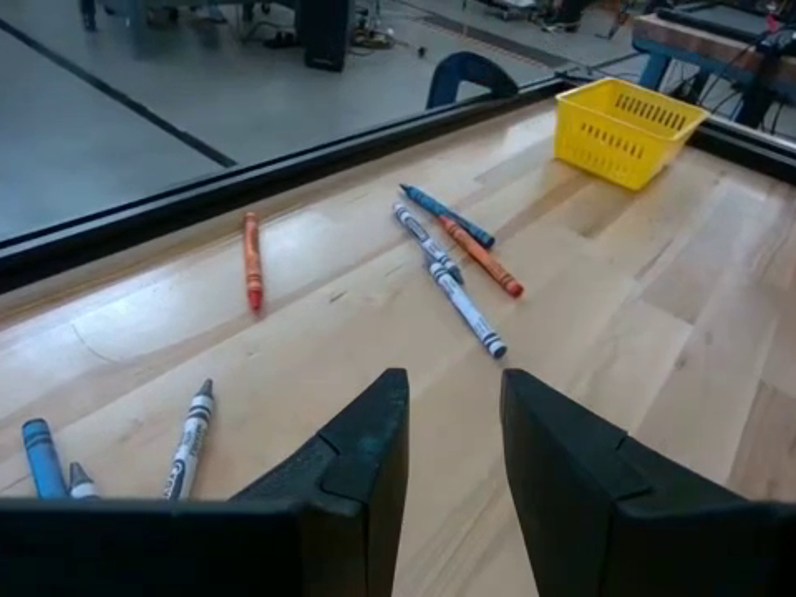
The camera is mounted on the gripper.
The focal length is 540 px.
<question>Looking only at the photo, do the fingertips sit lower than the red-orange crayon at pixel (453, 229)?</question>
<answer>yes</answer>
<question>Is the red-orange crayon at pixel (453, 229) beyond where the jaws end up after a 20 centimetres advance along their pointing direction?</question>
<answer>yes</answer>
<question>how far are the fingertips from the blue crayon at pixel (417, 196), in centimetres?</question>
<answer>31.0</answer>
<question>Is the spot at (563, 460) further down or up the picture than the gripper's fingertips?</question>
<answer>down</answer>
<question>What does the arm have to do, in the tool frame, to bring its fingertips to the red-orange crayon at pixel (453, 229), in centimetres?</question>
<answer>right by 1.8, down by 2.4 and forward by 27.3</answer>
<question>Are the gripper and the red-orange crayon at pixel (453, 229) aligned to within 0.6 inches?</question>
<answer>no</answer>
